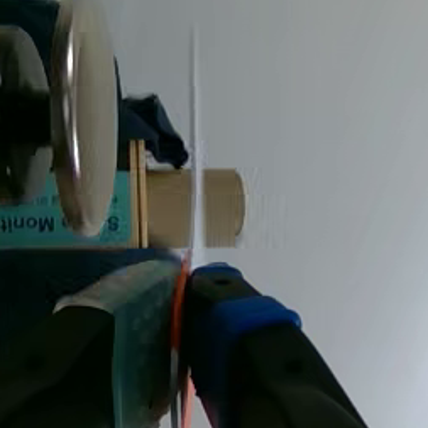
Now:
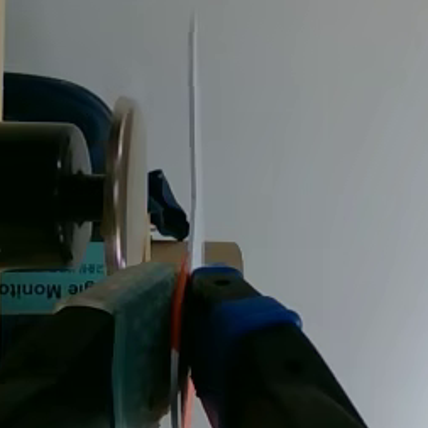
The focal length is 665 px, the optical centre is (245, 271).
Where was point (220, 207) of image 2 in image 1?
[221, 132]
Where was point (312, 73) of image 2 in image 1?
out of view
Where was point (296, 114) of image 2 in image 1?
[299, 31]
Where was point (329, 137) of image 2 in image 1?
[333, 56]
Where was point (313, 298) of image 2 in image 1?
[318, 225]
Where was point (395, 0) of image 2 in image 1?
out of view
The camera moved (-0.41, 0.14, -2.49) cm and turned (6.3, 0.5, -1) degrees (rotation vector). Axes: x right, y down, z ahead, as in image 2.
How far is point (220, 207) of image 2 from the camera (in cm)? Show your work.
Match in image 1: (221, 132)
Lens distortion: small
Without the rotation = (221, 132) rotated by (-6.3, -0.5, 1) degrees = (217, 206)
Parallax in x = 217 − 220 = -3 px, too small to triangulate
Depth ≈ 111.8 cm
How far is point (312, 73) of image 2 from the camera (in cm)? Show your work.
Match in image 1: out of view, so can't triangulate
Depth ≈ 98.8 cm
